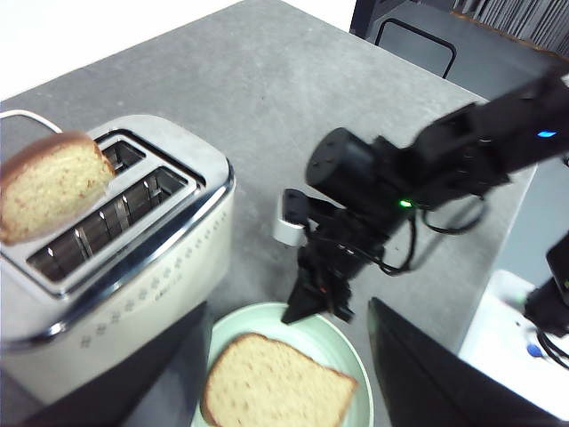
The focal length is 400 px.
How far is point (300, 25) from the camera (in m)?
1.026
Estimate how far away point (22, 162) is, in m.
0.307
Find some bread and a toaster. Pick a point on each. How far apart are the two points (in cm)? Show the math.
Bread: pixel (62, 173), depth: about 33.7 cm
Toaster: pixel (92, 289), depth: about 29.9 cm
Difference in the image plane: about 9.9 cm
Depth difference = 33.7 - 29.9 = 3.8 cm
Distance = sqrt(difference in the image plane^2 + depth difference^2) = sqrt(9.9^2 + 3.8^2) = 10.6 cm
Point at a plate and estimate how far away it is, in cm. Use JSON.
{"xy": [313, 335], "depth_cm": 49.5}
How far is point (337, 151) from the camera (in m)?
0.354
